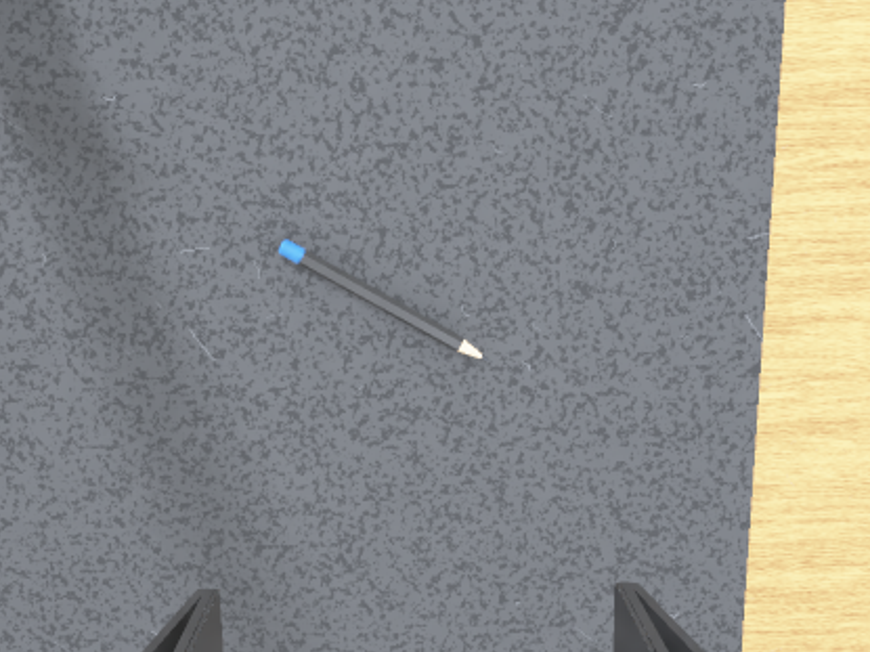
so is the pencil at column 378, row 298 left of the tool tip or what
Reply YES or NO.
YES
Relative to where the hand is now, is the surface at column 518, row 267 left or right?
right
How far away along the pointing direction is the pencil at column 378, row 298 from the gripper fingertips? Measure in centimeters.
25.0 cm
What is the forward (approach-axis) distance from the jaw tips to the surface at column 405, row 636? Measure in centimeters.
26.2 cm
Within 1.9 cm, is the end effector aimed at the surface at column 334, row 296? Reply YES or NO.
NO
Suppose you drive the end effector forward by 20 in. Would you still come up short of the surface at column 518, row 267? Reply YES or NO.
NO
